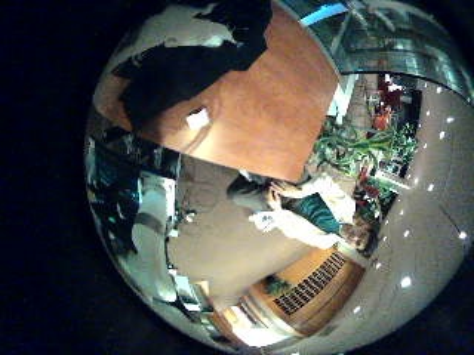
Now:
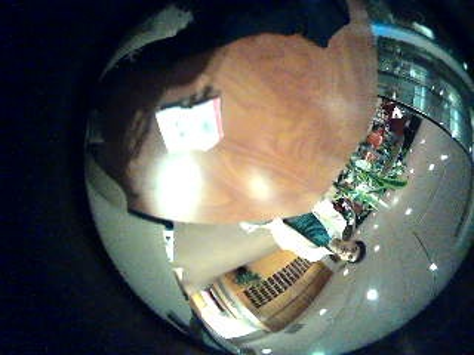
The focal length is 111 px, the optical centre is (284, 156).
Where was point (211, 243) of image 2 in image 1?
[232, 249]
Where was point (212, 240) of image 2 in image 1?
[233, 246]
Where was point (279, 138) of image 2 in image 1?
[224, 101]
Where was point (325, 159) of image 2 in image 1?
[276, 118]
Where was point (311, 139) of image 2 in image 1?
[250, 102]
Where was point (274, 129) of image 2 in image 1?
[220, 97]
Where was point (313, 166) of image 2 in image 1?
[264, 122]
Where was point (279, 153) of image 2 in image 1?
[227, 110]
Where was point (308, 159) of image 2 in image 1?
[254, 115]
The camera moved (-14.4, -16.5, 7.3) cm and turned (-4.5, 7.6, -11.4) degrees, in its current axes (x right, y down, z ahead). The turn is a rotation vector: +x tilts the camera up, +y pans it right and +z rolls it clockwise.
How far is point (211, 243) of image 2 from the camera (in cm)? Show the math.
In image 1: (232, 249)
Lens distortion: too large to triangulate
Depth ≈ 122.9 cm
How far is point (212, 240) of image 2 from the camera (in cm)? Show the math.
In image 1: (233, 246)
Lens distortion: too large to triangulate
Depth ≈ 122.3 cm
